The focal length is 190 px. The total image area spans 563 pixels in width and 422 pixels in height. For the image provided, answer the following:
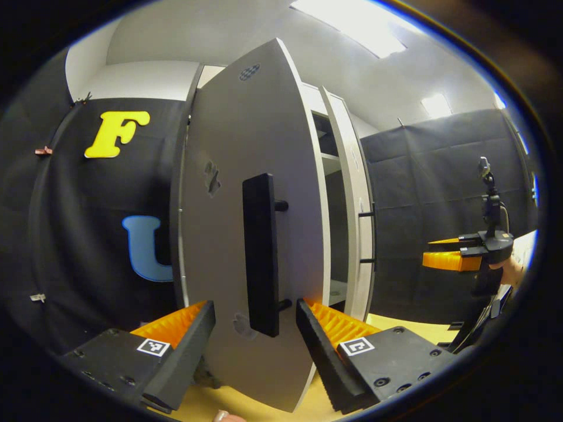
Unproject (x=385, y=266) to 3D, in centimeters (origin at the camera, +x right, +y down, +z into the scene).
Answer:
(77.1, 45.1, 117.0)

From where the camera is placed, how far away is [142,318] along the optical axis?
50.5 centimetres

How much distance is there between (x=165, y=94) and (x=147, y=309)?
4.149 feet

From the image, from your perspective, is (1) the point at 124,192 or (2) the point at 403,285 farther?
(2) the point at 403,285

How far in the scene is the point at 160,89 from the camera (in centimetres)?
69.0

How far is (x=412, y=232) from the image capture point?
1.048 m

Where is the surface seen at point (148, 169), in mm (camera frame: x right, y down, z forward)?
(-555, -205, 631)

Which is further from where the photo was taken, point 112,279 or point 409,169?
point 409,169

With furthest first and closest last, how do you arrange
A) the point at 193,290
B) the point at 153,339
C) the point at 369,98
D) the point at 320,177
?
the point at 369,98 → the point at 193,290 → the point at 320,177 → the point at 153,339

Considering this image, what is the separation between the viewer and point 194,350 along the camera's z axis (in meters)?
0.072

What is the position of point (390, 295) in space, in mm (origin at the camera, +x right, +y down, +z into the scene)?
(827, 683, 1084)

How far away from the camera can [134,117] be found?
1.913ft

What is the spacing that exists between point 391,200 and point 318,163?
1.296 m

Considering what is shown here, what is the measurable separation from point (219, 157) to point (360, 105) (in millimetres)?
2880

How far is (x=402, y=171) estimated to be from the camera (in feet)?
3.669

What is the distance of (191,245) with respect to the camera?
27.6cm

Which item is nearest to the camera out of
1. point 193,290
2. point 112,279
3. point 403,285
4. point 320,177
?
point 320,177

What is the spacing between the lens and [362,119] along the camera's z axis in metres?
2.579

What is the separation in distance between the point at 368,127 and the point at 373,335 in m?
3.372

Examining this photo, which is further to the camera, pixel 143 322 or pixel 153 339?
pixel 143 322

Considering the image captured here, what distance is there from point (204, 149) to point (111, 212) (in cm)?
60.0

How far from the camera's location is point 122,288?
486mm

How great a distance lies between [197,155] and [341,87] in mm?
2499
